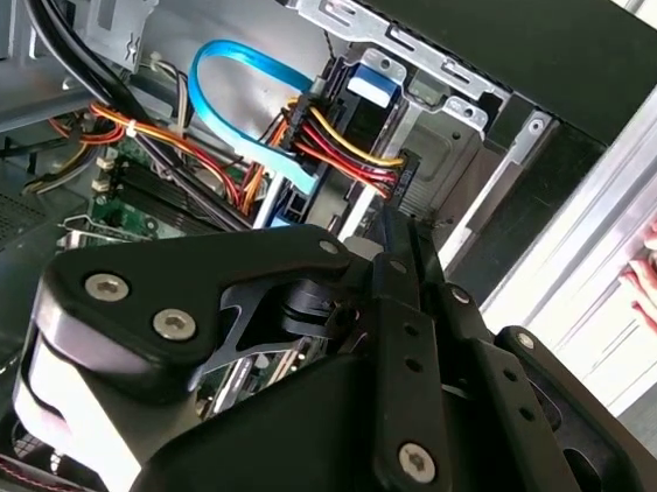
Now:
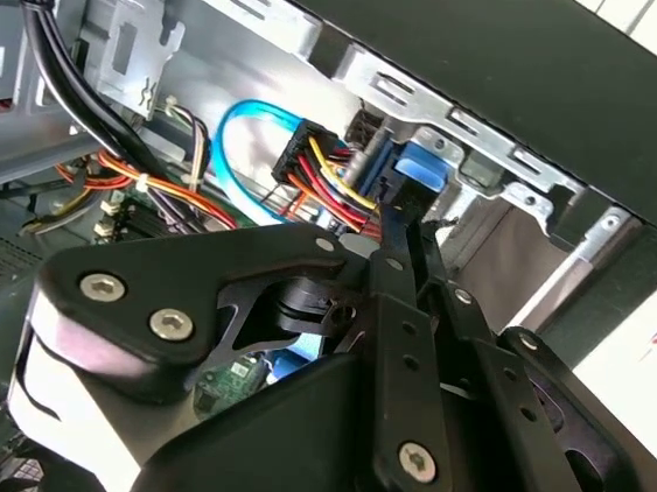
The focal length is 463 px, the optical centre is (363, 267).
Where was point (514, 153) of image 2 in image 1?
[445, 65]
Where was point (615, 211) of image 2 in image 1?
[539, 115]
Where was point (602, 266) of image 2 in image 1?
[531, 166]
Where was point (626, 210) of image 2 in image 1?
[547, 113]
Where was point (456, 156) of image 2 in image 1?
[401, 75]
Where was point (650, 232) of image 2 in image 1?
[568, 131]
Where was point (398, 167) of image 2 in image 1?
[351, 87]
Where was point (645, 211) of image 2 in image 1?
[561, 111]
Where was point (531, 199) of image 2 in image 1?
[469, 112]
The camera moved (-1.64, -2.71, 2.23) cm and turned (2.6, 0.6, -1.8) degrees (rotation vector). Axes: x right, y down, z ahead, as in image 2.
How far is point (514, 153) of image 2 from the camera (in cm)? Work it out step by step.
In image 1: (445, 65)
Lens distortion: small
Corrected for the turn = (445, 65) rotated by (-2.6, -0.6, 1.8) degrees = (444, 92)
Disparity in x = 444 - 514 = -70 px
Pixels from centre = 444 - 363 = 81 px
Depth = (focal length * move right - pixels from centre * move ahead) / disparity = (463 * (-1.64) - 81 * 2.23) / (-70) = (-759.32 - 180.63) / (-70) = -939.95 / (-70) = 13.4 cm
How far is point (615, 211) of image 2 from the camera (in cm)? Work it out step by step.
In image 1: (539, 115)
Lens distortion: small
Corrected for the turn = (539, 115) rotated by (-2.6, -0.6, 1.8) degrees = (535, 144)
Disparity in x = 535 - 615 = -80 px
Pixels from centre = 535 - 363 = 172 px
Depth = (focal length * move right - pixels from centre * move ahead) / disparity = (463 * (-1.64) - 172 * 2.23) / (-80) = (-759.32 - 383.56) / (-80) = -1142.88 / (-80) = 14.3 cm
